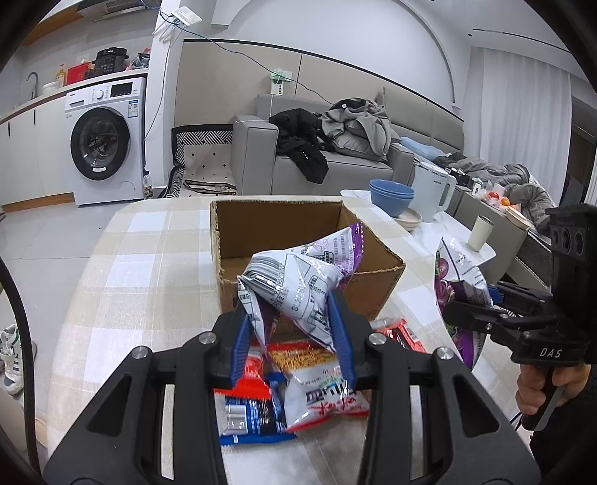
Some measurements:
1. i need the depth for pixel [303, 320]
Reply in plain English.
Estimated at 4.5 inches.
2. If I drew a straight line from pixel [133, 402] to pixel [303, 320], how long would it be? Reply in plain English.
3.4 inches or so.
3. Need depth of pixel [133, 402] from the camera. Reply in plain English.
1.7 inches.
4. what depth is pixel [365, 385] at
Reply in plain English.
Close to 2.7 inches.
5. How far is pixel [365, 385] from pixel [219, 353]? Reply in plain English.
About 2.1 inches, straight-line.
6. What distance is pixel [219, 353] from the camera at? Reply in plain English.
Roughly 3.0 inches.
